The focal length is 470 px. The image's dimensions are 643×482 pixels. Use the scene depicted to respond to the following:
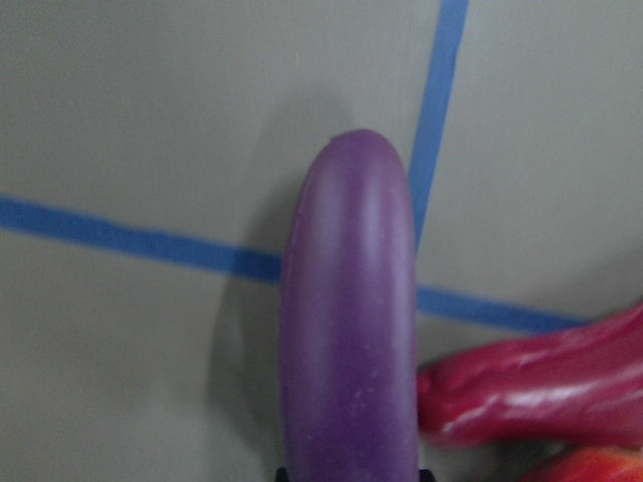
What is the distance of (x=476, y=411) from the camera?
152 mm

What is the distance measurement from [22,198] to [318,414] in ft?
0.377

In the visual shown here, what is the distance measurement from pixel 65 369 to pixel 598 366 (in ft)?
0.589

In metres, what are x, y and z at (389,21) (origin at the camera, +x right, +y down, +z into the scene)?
(0.024, -0.078, 0.164)

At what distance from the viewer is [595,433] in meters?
0.155

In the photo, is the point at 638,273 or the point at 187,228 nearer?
the point at 187,228

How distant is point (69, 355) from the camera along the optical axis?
15.6 cm

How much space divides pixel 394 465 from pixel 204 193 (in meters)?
0.103

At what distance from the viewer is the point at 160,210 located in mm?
157

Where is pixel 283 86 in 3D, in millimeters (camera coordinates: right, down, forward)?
(-13, -54, 160)

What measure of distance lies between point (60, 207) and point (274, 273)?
0.239 feet

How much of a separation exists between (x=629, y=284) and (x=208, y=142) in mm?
174

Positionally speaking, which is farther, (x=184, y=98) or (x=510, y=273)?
(x=510, y=273)

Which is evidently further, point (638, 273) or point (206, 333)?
point (638, 273)

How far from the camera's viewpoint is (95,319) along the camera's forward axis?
0.513 ft

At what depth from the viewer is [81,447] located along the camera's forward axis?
160 mm

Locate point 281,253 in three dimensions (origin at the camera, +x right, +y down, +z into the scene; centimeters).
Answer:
(-1.4, 0.4, 16.5)

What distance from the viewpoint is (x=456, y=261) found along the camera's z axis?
177 mm

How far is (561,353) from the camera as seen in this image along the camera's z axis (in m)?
0.164

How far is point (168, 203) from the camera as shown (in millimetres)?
157
